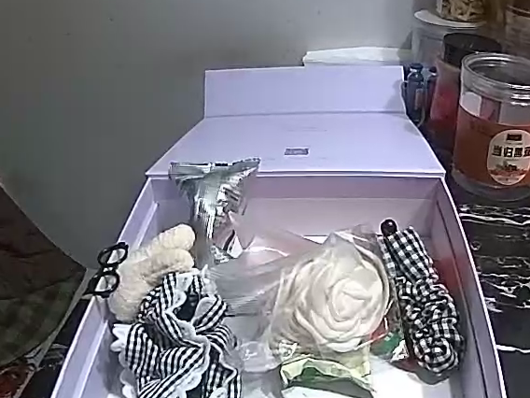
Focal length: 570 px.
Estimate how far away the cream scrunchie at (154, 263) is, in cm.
34.1
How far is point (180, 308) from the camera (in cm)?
30.8
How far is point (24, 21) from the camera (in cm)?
71.4
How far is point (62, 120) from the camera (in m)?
0.808
